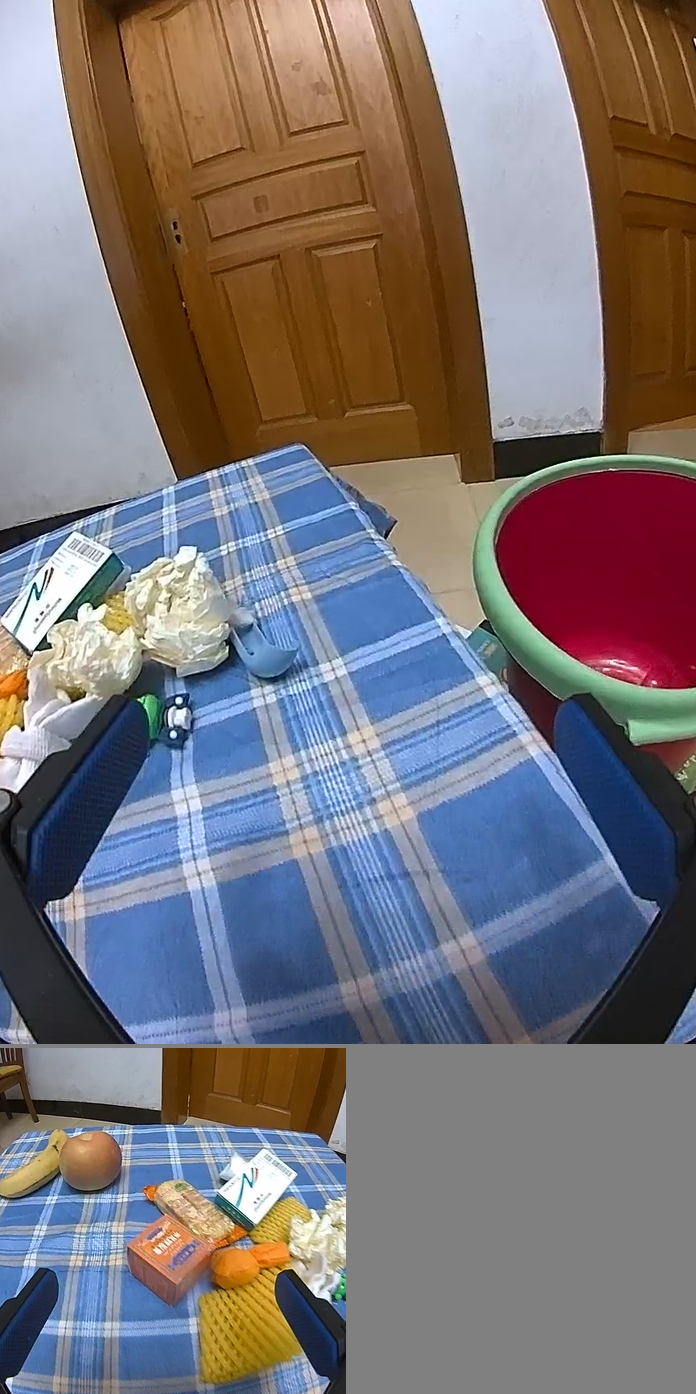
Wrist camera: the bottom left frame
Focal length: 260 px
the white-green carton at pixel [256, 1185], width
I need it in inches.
1.9 in wide.
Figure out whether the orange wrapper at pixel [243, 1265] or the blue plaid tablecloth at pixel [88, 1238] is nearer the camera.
I'd say the orange wrapper.
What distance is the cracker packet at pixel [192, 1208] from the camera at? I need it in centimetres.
The cracker packet at pixel [192, 1208] sits about 24.8 cm away.
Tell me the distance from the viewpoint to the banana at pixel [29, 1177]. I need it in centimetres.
26.9 cm or so.
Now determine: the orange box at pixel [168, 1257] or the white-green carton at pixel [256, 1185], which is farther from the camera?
The white-green carton is further away.
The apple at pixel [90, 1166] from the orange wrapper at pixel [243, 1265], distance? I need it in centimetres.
About 17.6 cm.
